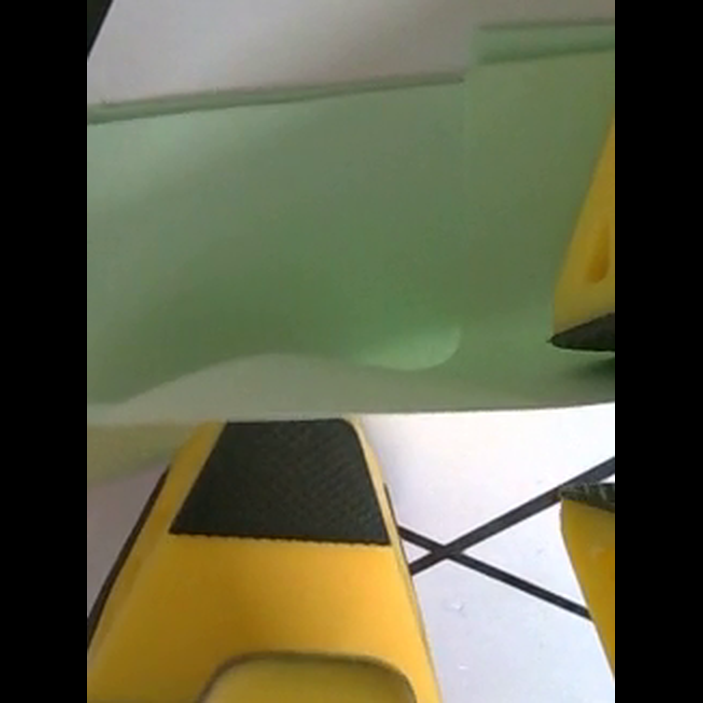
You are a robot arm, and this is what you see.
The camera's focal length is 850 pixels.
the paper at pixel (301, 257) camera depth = 11.3 cm.
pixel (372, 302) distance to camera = 11.7 cm.
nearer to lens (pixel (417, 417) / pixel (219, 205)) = Pixel (219, 205).
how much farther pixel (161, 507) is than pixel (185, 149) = 2.0 cm.
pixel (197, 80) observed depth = 9.4 cm.
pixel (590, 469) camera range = 14.2 cm.
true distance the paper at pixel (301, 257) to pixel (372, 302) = 1.2 cm.
